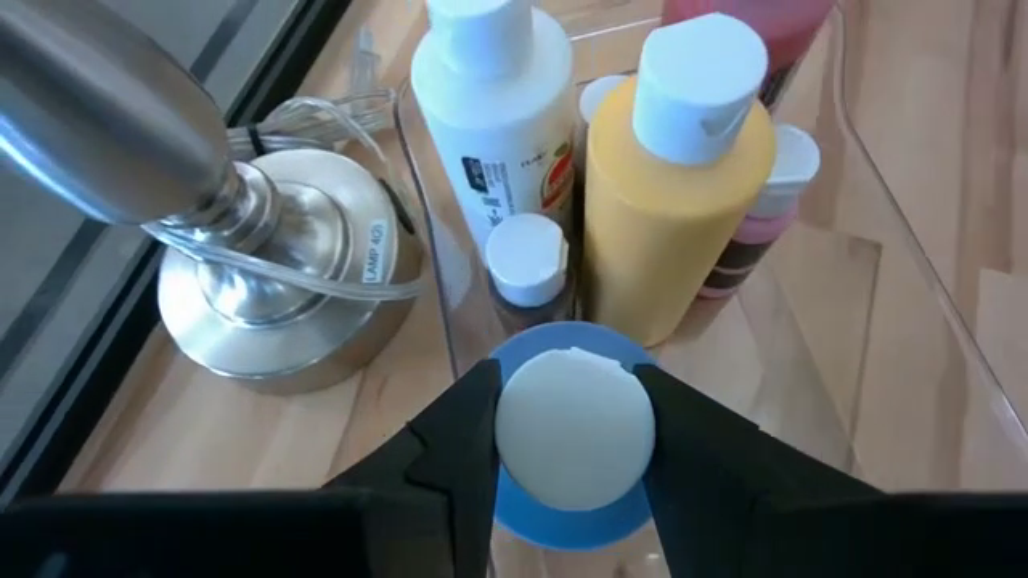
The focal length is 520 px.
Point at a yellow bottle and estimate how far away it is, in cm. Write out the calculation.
Location: (680, 158)
Opposite edges: (592, 124), (742, 217)
Size in the image = √((742 - 592)² + (217 - 124)²) = 176 px
Actual size ≈ 4.8 cm
Distance from the camera = focal length × actual size / size in the image = 520 × 4.8 / 176 = 14.2 cm
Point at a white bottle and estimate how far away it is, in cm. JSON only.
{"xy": [490, 66], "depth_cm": 13.9}
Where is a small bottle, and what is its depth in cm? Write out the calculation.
Location: (526, 246)
Opposite edges: (490, 277), (567, 266)
Size in the image = √((567 - 490)² + (277 - 266)²) = 78 px
Actual size ≈ 2.5 cm
Distance from the camera = focal length × actual size / size in the image = 520 × 2.5 / 78 = 16.7 cm
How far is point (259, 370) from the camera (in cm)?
24.3
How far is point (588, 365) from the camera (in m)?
0.09
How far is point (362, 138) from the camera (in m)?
0.29
